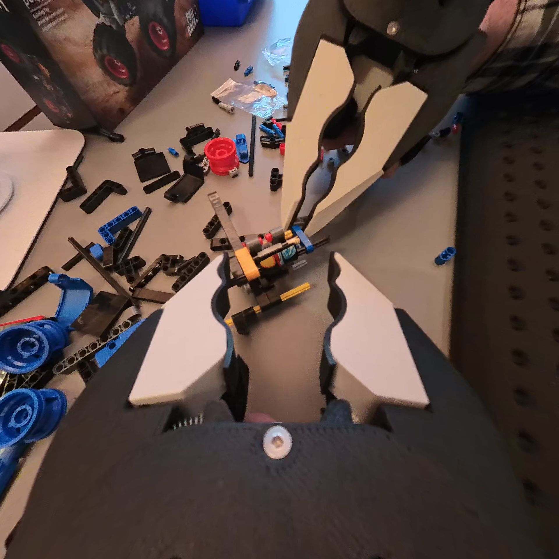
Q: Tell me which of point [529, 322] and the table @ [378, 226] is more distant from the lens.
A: the table @ [378, 226]
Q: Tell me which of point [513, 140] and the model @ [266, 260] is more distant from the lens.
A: point [513, 140]
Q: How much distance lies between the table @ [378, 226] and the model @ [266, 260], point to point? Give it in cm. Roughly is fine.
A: approximately 12 centimetres
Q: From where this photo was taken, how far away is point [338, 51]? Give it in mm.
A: approximately 123 millimetres
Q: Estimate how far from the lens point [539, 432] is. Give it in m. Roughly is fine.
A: approximately 0.12 metres
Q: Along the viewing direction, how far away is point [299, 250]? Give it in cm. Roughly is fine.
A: approximately 15 centimetres
